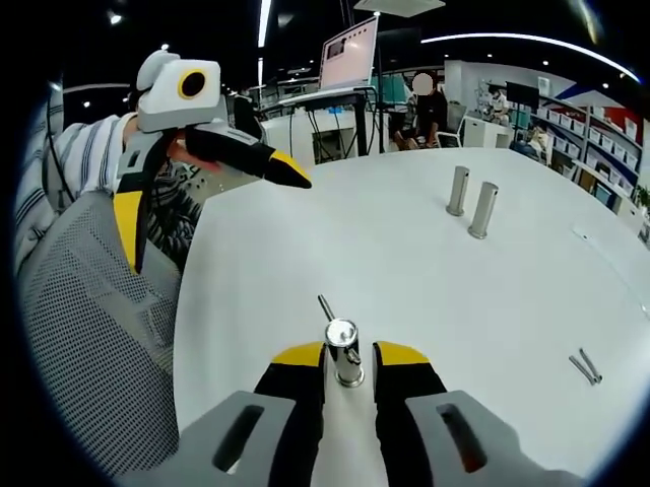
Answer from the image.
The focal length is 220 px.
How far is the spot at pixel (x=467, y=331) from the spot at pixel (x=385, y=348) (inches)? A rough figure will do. 3
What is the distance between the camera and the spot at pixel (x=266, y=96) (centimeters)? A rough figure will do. 398
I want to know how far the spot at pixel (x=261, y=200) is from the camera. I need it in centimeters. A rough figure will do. 34
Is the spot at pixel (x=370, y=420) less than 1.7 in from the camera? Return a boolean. false
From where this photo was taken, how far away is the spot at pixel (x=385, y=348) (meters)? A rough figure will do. 0.10
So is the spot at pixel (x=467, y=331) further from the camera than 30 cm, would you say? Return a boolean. false
